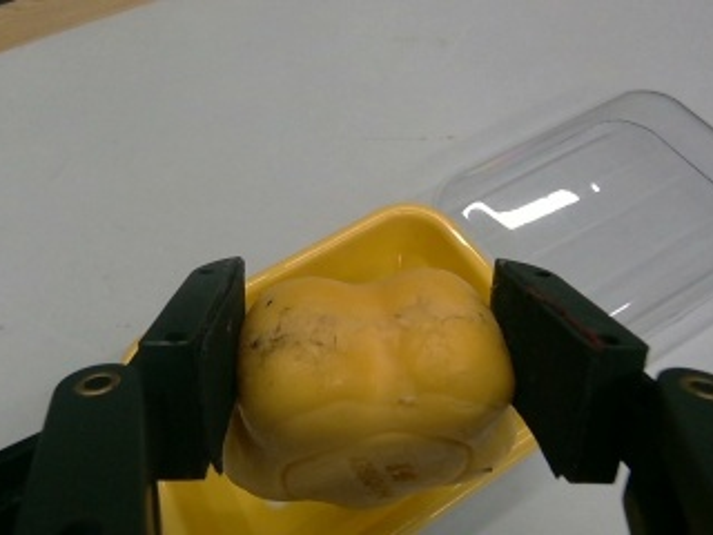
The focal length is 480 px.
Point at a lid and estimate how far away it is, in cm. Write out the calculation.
Position in the image: (624, 201)
Edge pixels: (565, 123), (685, 313)
Size in the image = √((685 − 565)² + (313 − 123)²) = 225 px
True size ≈ 10.5 cm
Distance = focal length × true size / size in the image = 480 × 10.5 / 225 = 22.4 cm
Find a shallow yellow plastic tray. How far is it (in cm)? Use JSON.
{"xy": [404, 239], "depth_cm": 18.1}
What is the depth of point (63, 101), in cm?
25.8
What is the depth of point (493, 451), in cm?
8.6
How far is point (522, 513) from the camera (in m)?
0.162
